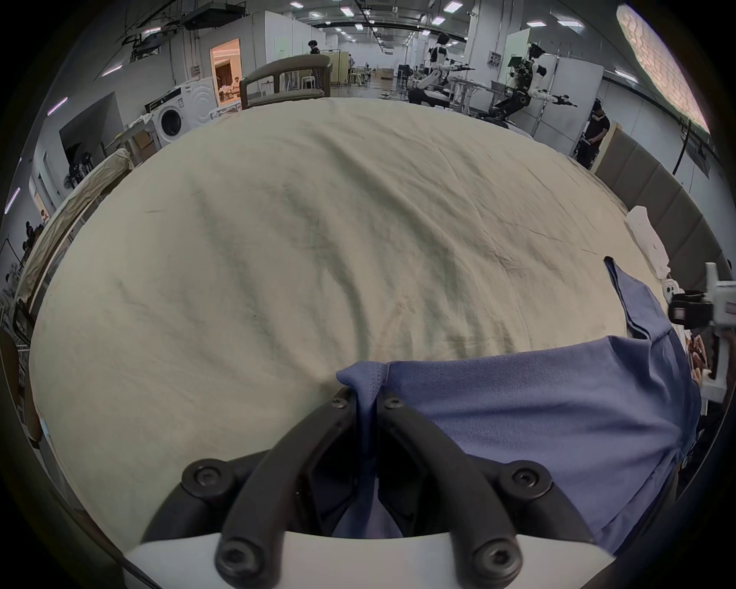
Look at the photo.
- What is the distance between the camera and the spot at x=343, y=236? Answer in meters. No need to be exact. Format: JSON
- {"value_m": 0.16}
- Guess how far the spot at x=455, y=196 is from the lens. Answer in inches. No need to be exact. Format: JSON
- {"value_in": 8}
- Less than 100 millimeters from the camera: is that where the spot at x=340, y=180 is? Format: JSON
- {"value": false}
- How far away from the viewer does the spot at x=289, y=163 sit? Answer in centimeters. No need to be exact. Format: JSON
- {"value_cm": 22}
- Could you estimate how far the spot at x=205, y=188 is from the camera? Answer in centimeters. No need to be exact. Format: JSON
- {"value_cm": 20}
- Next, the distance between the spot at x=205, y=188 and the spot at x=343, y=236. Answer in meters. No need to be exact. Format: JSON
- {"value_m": 0.21}
